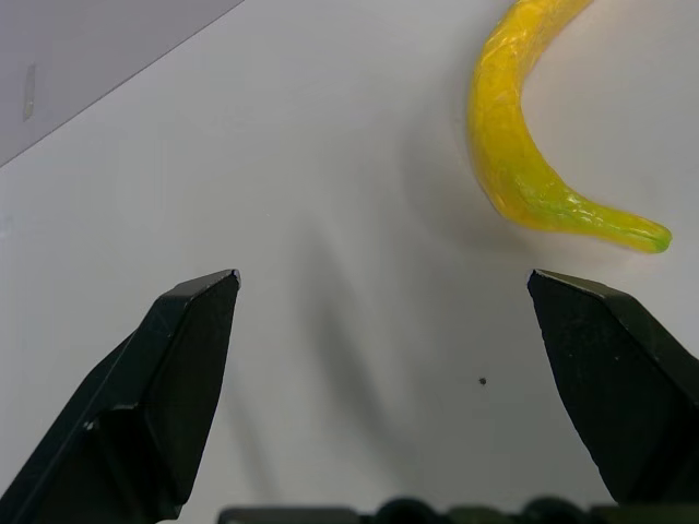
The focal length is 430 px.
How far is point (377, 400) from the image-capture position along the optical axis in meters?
0.16

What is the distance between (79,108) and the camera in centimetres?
28.9

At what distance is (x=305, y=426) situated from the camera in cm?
17.1

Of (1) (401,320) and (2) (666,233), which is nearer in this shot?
(2) (666,233)

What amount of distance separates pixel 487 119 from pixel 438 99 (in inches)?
1.94

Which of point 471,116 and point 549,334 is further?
point 471,116

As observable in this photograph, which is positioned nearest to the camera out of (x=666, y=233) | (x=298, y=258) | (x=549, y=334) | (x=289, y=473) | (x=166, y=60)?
(x=549, y=334)

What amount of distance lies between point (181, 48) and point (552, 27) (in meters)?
0.23

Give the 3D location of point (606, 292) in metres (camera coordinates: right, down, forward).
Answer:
(0.048, 0.005, 0.079)

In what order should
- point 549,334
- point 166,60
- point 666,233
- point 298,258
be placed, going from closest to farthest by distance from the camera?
point 549,334 < point 666,233 < point 298,258 < point 166,60

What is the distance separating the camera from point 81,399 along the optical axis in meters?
0.06

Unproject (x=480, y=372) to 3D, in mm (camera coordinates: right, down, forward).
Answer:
(46, 39, 150)

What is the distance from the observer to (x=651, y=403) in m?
0.06

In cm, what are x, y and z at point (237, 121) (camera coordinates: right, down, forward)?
(-6.2, -8.0, 24.4)

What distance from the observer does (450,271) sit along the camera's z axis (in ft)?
0.56

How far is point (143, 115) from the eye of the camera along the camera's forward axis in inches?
11.08

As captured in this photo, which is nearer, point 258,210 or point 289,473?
point 289,473

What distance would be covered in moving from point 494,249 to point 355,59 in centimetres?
13.0

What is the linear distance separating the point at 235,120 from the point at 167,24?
0.324 ft

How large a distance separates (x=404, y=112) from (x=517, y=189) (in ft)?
0.26

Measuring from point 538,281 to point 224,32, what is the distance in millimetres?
270

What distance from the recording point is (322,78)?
231mm

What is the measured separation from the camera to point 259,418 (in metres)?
0.18
